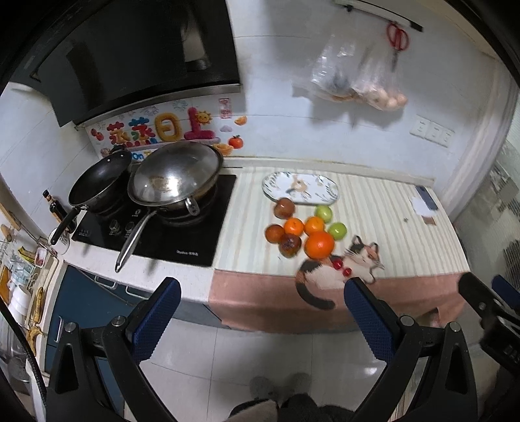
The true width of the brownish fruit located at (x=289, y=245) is 5.6 cm.
